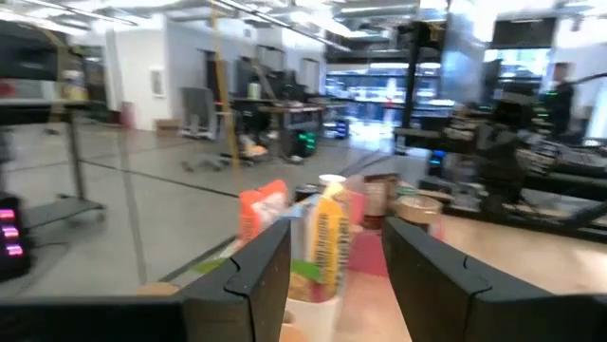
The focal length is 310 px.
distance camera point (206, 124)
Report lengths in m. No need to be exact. around 3.8 metres
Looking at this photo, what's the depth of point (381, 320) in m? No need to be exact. around 0.4 metres
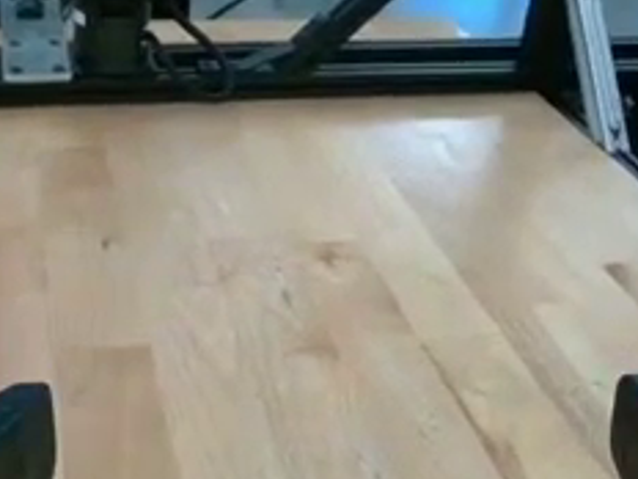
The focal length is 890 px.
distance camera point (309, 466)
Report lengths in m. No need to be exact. around 0.4 metres
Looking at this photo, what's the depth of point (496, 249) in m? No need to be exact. around 0.6 metres
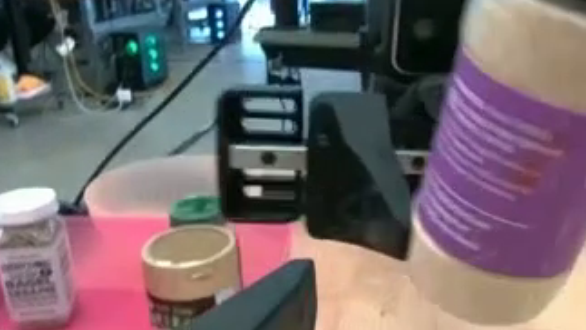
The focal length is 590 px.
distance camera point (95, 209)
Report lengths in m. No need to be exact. around 0.6 metres
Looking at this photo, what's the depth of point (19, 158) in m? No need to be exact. around 3.5 metres
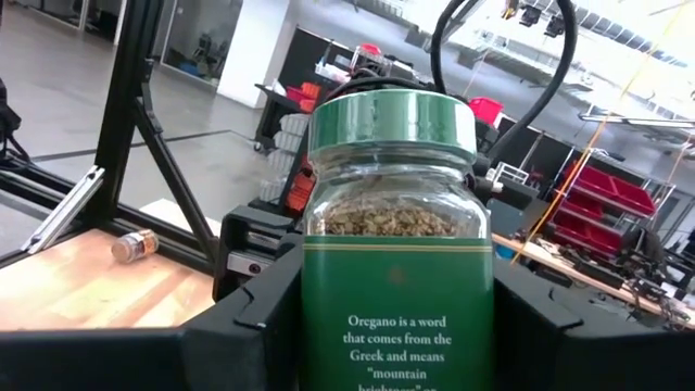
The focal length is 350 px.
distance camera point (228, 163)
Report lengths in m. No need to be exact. around 3.5 metres
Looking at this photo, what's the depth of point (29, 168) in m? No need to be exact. around 0.6 metres
